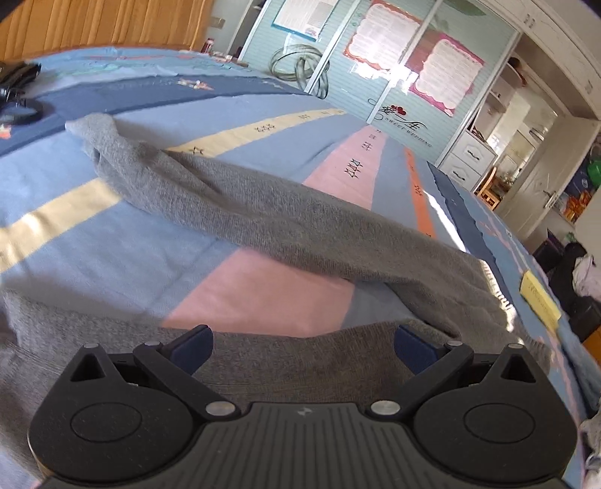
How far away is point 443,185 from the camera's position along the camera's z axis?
106.7 cm

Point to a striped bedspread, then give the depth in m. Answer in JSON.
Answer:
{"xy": [112, 245], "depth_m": 0.205}

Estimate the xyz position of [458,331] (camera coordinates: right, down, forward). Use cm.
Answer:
(18.5, 8.5, 29.3)

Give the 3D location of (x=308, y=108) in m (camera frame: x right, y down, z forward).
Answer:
(0.017, -0.610, 1.014)

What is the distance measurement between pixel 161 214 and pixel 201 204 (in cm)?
4.3

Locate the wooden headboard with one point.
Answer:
(94, 26)

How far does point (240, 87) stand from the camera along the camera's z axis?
2.807 feet

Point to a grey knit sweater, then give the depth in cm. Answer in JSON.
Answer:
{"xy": [262, 214], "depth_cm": 31.4}

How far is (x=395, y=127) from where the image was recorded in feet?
6.914

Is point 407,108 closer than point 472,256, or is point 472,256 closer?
point 472,256

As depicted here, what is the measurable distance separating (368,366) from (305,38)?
2.524 meters

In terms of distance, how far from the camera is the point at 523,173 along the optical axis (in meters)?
2.539

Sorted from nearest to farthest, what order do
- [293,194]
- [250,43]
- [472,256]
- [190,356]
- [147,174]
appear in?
[190,356], [147,174], [293,194], [472,256], [250,43]

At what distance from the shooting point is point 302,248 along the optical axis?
11.39 inches

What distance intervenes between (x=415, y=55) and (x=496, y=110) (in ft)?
3.915

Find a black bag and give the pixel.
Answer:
(18, 94)

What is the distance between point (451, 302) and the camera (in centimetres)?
33.1

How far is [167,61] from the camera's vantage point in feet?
2.754

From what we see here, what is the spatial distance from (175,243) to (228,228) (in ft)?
0.185

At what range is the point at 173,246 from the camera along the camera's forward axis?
23.7 cm

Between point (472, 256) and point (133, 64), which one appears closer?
point (472, 256)
